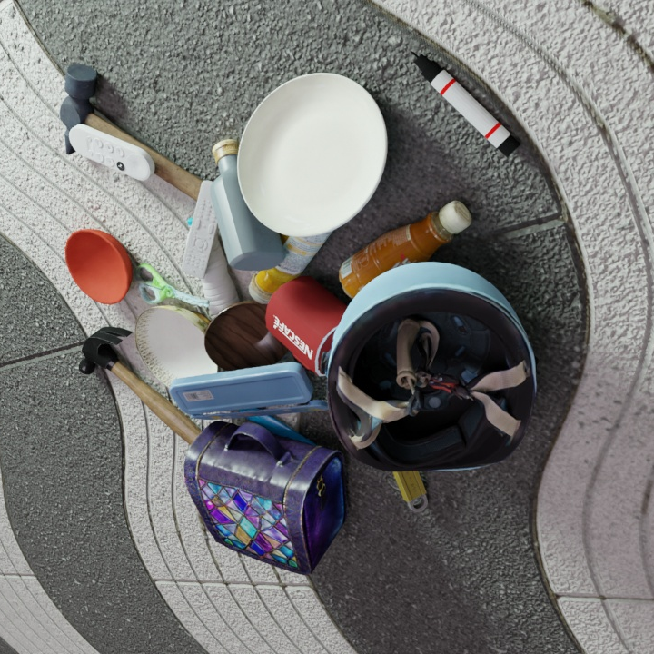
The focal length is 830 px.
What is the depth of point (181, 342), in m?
1.17
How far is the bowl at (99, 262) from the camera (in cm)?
124.4
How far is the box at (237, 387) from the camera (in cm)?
115.0
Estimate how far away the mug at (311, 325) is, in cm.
104.4
